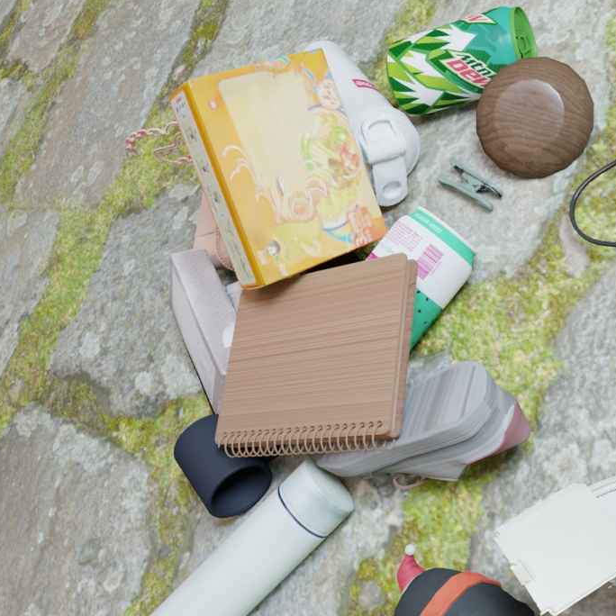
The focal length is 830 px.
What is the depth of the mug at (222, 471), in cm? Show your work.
Edge pixels: (184, 429), (257, 502)
Actual span across the view ≈ 10.5 cm
Apparent span = √((257 − 184)² + (502 − 429)²) = 103 px
Depth = focal length × actual span ÷ apparent span = 830 × 10.5 ÷ 103 = 84.6 cm
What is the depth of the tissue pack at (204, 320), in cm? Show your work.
Edge pixels: (204, 250), (211, 407)
Actual span across the view ≈ 17.1 cm
Apparent span = √((211 − 204)² + (407 − 250)²) = 157 px
Depth = focal length × actual span ÷ apparent span = 830 × 17.1 ÷ 157 = 90.4 cm
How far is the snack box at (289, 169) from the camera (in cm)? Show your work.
Edge pixels: (238, 67), (312, 267)
Actual span across the view ≈ 20.6 cm
Apparent span = √((312 − 238)² + (267 − 67)²) = 213 px
Depth = focal length × actual span ÷ apparent span = 830 × 20.6 ÷ 213 = 80.3 cm
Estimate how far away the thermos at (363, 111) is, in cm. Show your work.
Edge pixels: (324, 40), (400, 202)
Actual span across the view ≈ 19.8 cm
Apparent span = √((400 − 324)² + (202 − 40)²) = 179 px
Depth = focal length × actual span ÷ apparent span = 830 × 19.8 ÷ 179 = 91.8 cm
